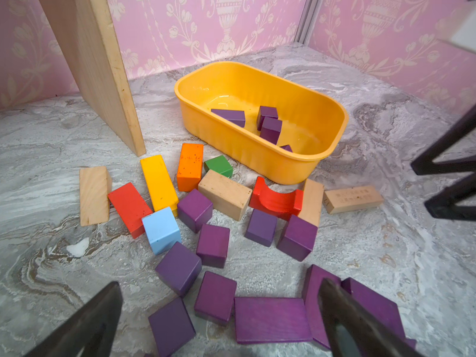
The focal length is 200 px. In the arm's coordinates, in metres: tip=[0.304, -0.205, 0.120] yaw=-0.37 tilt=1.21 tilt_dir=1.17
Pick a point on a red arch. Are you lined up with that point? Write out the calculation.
Red arch: at (281, 205)
Where the gripper would land if it went straight down: (211, 322)
Error right in the image ≈ 0.083 m
Error up in the image ≈ 0.114 m
Image right, in the arm's axes = (cos(yaw), sin(yaw)) = (cos(-0.37), sin(-0.37)) = (0.932, -0.362)
Image up, in the arm's axes = (-sin(yaw), cos(yaw)) = (0.362, 0.932)
Move = error right * image right + error up * image up = 0.083 * (0.932, -0.362) + 0.114 * (0.362, 0.932) = (0.119, 0.076) m
New position = tip + move = (0.304, -0.205) + (0.119, 0.076) = (0.423, -0.129) m
Distance to move = sqrt(0.119^2 + 0.076^2) = 0.141 m
Lined up (within 0.02 m)? 0.141 >= 0.02, so no
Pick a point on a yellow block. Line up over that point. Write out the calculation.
Yellow block: at (158, 181)
Where the gripper would land if it went straight down: (211, 322)
Error right in the image ≈ -0.072 m
Error up in the image ≈ 0.137 m
Image right, in the arm's axes = (cos(yaw), sin(yaw)) = (cos(-0.37), sin(-0.37)) = (0.932, -0.362)
Image up, in the arm's axes = (-sin(yaw), cos(yaw)) = (0.362, 0.932)
Move = error right * image right + error up * image up = -0.072 * (0.932, -0.362) + 0.137 * (0.362, 0.932) = (-0.018, 0.154) m
New position = tip + move = (0.304, -0.205) + (-0.018, 0.154) = (0.286, -0.051) m
Distance to move = sqrt((-0.018)^2 + 0.154^2) = 0.155 m
Lined up to begin with (within 0.02 m)? 0.155 >= 0.02, so no
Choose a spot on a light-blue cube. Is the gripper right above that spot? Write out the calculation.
Light-blue cube: at (160, 225)
Where the gripper would land if it went straight down: (211, 322)
Error right in the image ≈ -0.055 m
Error up in the image ≈ 0.074 m
Image right, in the arm's axes = (cos(yaw), sin(yaw)) = (cos(-0.37), sin(-0.37)) = (0.932, -0.362)
Image up, in the arm's axes = (-sin(yaw), cos(yaw)) = (0.362, 0.932)
Move = error right * image right + error up * image up = -0.055 * (0.932, -0.362) + 0.074 * (0.362, 0.932) = (-0.024, 0.089) m
New position = tip + move = (0.304, -0.205) + (-0.024, 0.089) = (0.280, -0.116) m
Distance to move = sqrt((-0.024)^2 + 0.089^2) = 0.092 m
Lined up (within 0.02 m)? 0.092 >= 0.02, so no
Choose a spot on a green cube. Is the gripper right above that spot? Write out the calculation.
Green cube: at (218, 164)
Where the gripper would land if it went straight down: (211, 322)
Error right in the image ≈ 0.003 m
Error up in the image ≈ 0.171 m
Image right, in the arm's axes = (cos(yaw), sin(yaw)) = (cos(-0.37), sin(-0.37)) = (0.932, -0.362)
Image up, in the arm's axes = (-sin(yaw), cos(yaw)) = (0.362, 0.932)
Move = error right * image right + error up * image up = 0.003 * (0.932, -0.362) + 0.171 * (0.362, 0.932) = (0.065, 0.158) m
New position = tip + move = (0.304, -0.205) + (0.065, 0.158) = (0.369, -0.047) m
Distance to move = sqrt(0.065^2 + 0.158^2) = 0.171 m
Lined up (within 0.02 m)? 0.171 >= 0.02, so no
